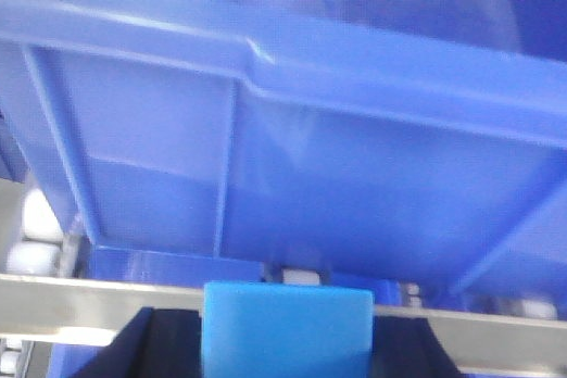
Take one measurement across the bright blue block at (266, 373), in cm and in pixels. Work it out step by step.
Real size ~ 3.1 cm
Edges: (203, 372), (366, 376)
Size in pixels = sqrt((366 - 203)**2 + (376 - 372)**2) = 163 px
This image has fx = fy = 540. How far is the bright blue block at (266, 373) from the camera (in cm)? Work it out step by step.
Depth = focal length * real size / size in pixels = 540 * 3.1 / 163 = 10.3 cm
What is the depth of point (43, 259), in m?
0.302
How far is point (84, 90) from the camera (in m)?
0.198
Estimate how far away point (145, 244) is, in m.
0.314
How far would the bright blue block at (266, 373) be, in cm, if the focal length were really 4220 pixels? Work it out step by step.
Depth = focal length * real size / size in pixels = 4220 * 3.1 / 163 = 80.3 cm
